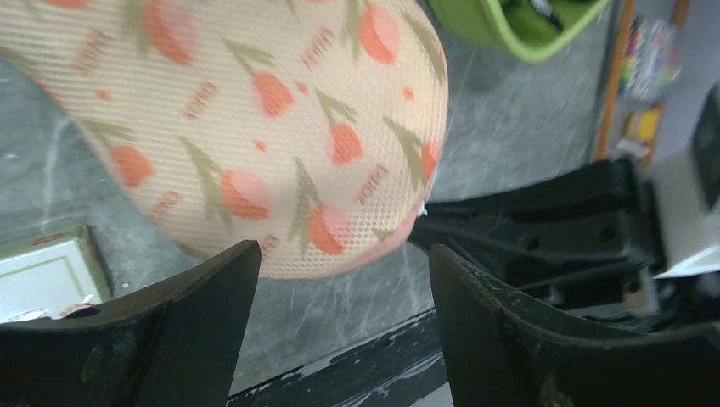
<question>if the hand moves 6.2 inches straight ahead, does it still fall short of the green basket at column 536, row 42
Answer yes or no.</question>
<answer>yes</answer>
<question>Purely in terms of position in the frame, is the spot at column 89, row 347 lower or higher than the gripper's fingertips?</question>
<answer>The spot at column 89, row 347 is lower in the frame.</answer>
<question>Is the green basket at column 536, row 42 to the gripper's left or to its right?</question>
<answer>Horizontally, the green basket at column 536, row 42 is offset from the gripper to the right.</answer>
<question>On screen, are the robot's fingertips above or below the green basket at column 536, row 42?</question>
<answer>In the 2D image, the robot's fingertips are below the green basket at column 536, row 42.</answer>
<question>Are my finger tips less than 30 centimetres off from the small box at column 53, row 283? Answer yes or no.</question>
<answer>yes</answer>
